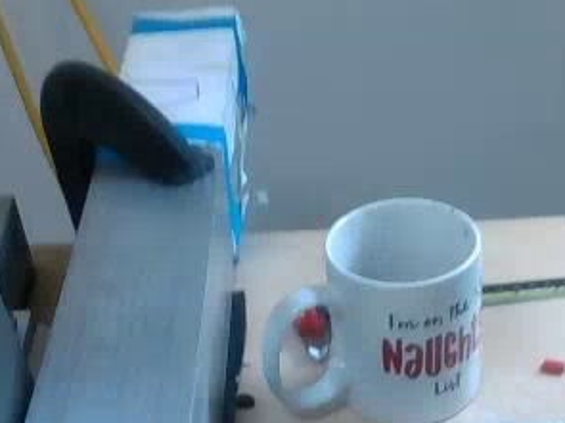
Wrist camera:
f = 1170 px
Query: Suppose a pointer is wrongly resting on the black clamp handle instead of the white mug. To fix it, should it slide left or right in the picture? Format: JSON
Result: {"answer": "right"}
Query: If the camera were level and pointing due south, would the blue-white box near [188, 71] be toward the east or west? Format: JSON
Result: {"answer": "east"}
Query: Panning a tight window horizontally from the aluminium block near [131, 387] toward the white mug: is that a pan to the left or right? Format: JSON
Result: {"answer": "right"}
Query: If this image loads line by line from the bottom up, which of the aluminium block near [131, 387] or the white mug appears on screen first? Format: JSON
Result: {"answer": "the aluminium block"}
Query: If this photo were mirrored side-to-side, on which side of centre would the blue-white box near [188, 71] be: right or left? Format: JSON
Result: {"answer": "right"}
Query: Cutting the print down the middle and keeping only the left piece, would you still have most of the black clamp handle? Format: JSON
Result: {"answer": "yes"}
